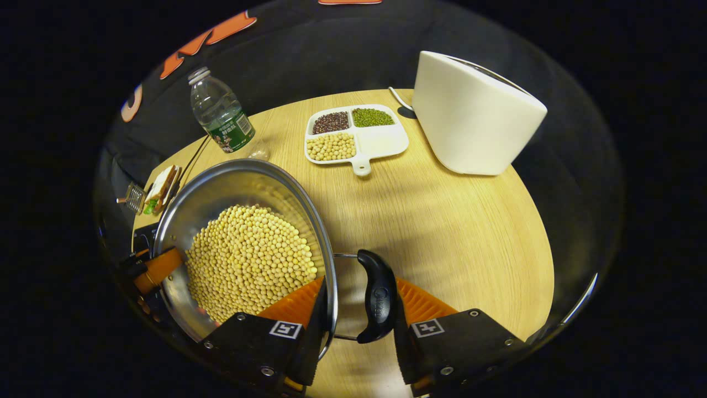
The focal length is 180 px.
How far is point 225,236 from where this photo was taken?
198 millimetres

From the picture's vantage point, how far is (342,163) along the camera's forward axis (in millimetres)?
290

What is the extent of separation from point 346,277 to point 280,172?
0.490ft

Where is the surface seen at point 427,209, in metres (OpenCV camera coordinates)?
(0.108, -0.011, 0.239)

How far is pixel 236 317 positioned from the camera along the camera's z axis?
65 millimetres

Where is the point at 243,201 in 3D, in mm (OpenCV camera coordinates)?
(-143, -23, 213)

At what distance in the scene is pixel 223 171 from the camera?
175mm

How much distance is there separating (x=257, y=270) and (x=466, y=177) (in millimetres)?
341

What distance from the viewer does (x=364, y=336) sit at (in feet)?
0.332

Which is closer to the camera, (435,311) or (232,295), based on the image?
(435,311)

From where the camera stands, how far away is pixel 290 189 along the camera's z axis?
155 mm

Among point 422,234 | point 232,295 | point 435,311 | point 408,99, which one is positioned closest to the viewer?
point 435,311

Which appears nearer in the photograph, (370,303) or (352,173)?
(370,303)

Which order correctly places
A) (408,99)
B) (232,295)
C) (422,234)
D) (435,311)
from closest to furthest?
(435,311) → (232,295) → (422,234) → (408,99)

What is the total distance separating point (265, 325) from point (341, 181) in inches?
9.61

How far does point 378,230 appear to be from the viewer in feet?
0.764

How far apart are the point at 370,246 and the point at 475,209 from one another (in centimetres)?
17.2

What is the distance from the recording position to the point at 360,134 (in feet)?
0.966

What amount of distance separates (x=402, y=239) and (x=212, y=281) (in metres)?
0.258

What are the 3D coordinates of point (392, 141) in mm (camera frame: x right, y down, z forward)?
(74, -147, 285)

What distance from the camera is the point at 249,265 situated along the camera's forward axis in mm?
180

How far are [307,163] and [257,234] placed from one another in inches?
6.67

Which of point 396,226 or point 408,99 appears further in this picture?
point 408,99
